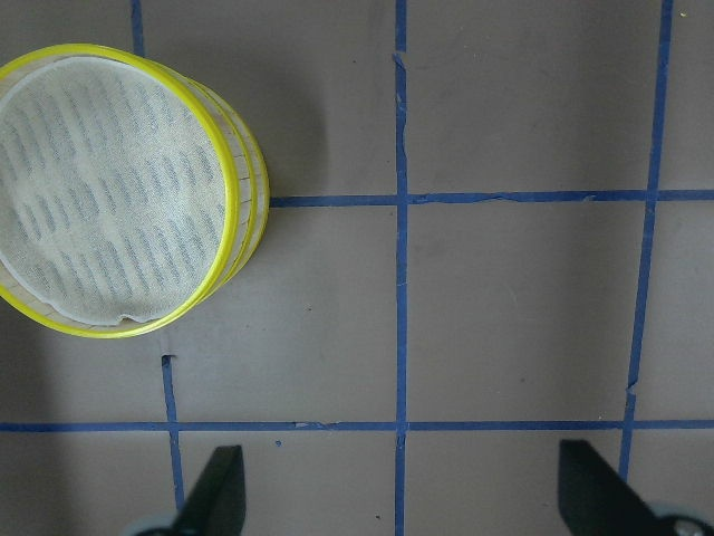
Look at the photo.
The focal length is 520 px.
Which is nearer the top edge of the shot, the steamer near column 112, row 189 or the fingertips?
the steamer near column 112, row 189

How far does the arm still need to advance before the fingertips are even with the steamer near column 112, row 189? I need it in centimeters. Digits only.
26.3

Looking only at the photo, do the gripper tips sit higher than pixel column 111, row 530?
yes

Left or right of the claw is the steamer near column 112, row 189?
left

